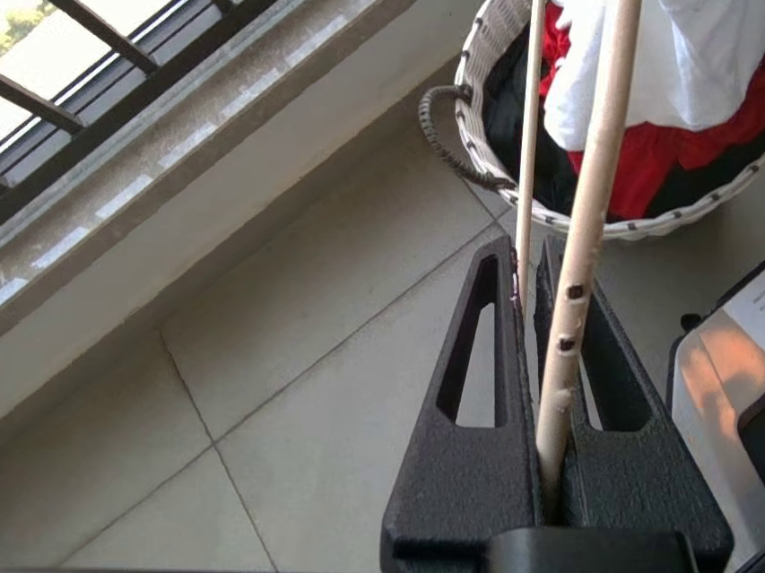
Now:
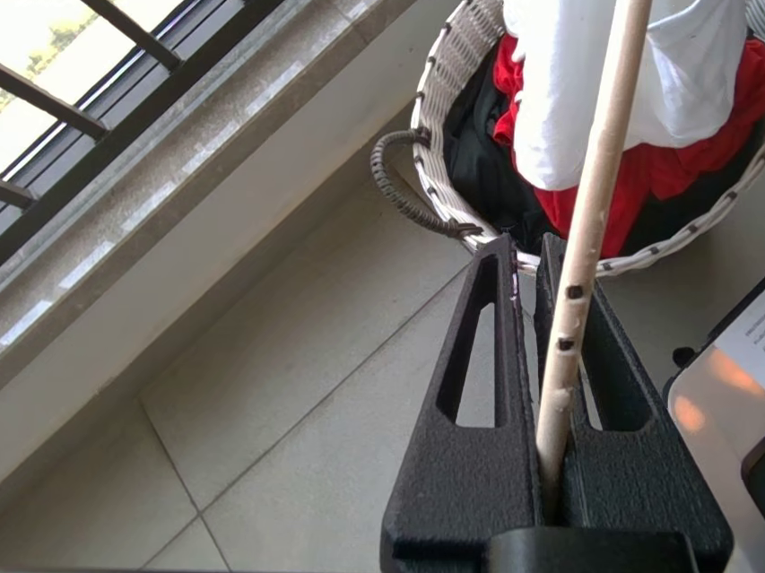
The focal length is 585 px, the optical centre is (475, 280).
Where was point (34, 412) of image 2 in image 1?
[63, 333]
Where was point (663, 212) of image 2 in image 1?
[687, 180]
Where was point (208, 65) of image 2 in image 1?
[256, 11]
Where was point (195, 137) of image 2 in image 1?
[241, 80]
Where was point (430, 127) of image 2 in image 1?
[472, 85]
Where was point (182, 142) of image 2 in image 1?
[227, 83]
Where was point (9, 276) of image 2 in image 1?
[52, 199]
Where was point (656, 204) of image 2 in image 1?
[681, 172]
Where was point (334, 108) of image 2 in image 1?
[374, 63]
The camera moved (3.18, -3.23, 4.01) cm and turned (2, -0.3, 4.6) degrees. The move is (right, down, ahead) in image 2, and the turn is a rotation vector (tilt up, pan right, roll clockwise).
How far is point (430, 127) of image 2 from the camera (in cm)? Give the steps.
Same point in image 1: (472, 85)
Lens distortion: small
With the camera's turn undone = (472, 85) rotated by (-2, 0.3, -4.6) degrees = (460, 108)
Shift in x = 460 - 430 = 30 px
Pixels from centre = 460 - 475 = -15 px
Depth = (focal length · move right - pixels from centre · move ahead) / shift = (585 · 3.18 - (-15) · 4.01) / 30 = (1860.3 - (-60.15)) / 30 = 1920.45 / 30 = 64.0 cm
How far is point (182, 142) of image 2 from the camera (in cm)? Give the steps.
Same point in image 1: (227, 83)
Lens distortion: small
With the camera's turn undone = (227, 83) rotated by (-2, 0.3, -4.6) degrees = (219, 126)
Shift in x = 219 - 182 = 37 px
Pixels from centre = 219 - 475 = -256 px
Depth = (focal length · move right - pixels from centre · move ahead) / shift = (585 · 3.18 - (-256) · 4.01) / 37 = (1860.3 - (-1026.56)) / 37 = 2886.86 / 37 = 78.0 cm
